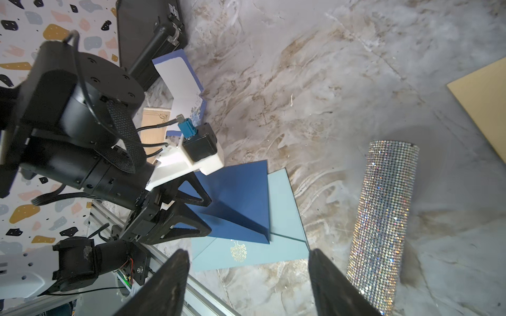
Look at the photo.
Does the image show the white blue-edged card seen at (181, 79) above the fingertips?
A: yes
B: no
A
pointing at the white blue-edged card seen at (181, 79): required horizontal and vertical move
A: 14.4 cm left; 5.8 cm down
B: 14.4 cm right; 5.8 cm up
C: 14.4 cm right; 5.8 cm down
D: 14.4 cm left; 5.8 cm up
D
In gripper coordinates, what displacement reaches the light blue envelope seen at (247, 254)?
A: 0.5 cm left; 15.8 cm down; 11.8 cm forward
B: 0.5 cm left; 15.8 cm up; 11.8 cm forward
A
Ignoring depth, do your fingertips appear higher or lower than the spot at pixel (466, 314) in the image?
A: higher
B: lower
A
